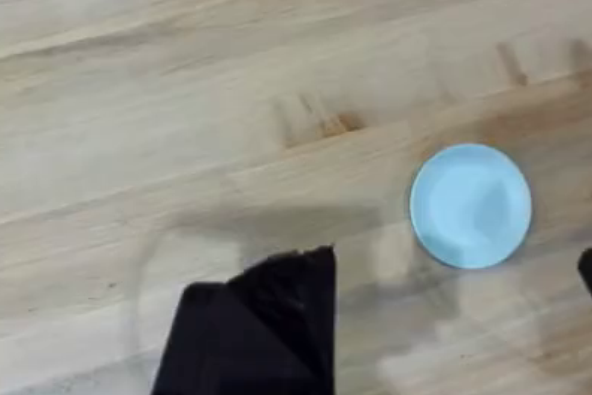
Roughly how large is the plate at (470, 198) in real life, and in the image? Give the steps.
Real size ≈ 11.4 cm
Edges: (470, 144), (470, 268)
Size in pixels = 268 - 144 = 124 px
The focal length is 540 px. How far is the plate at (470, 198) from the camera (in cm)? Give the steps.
Distance = focal length · real size / size in pixels = 540 · 11.4 / 124 = 49.6 cm
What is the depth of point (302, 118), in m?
0.493
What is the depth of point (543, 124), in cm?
51.9
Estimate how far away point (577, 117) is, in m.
0.523
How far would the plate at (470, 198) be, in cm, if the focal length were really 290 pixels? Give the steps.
Distance = focal length · real size / size in pixels = 290 · 11.4 / 124 = 26.7 cm
